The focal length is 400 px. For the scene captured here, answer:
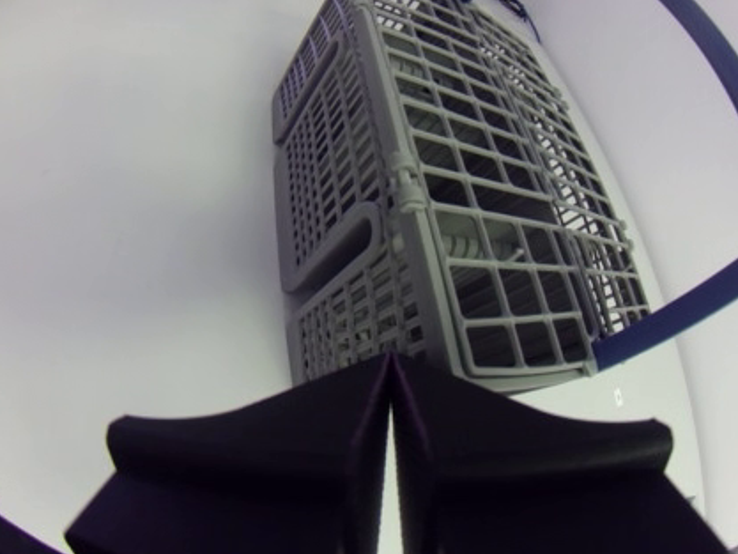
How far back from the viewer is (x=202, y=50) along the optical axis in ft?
0.79

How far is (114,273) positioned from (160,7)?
0.22 meters

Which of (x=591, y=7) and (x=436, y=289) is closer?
(x=436, y=289)

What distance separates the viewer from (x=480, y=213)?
128 mm

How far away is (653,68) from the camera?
0.49 metres

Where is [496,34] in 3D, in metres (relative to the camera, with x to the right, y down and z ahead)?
(0.079, -0.153, 0.211)

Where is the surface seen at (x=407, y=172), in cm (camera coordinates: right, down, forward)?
(1.2, -3.2, 12.1)

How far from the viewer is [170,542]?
0.104 feet

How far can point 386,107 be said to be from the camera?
0.13 m

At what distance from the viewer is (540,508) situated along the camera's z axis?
0.04 metres

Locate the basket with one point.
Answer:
(430, 188)

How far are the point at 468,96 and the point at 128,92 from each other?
201 mm

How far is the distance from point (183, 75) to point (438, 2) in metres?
0.17

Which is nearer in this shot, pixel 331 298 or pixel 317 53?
pixel 331 298

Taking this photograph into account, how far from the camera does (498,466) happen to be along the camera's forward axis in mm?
38

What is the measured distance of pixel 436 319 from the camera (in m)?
0.11

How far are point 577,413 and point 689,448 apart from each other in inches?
12.96

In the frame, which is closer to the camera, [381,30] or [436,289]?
[436,289]
